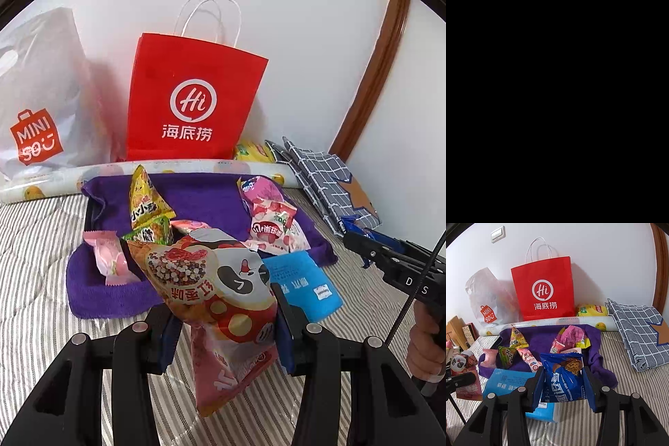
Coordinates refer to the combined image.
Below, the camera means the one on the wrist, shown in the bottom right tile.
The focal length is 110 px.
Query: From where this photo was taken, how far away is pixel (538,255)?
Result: 370 millimeters
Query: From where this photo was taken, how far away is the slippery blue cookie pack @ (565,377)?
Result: 101 millimeters
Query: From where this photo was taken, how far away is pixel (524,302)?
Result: 412 millimeters
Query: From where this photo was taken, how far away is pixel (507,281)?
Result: 454 millimeters
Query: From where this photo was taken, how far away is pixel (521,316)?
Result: 489 millimeters
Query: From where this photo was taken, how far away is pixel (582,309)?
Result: 429 millimeters
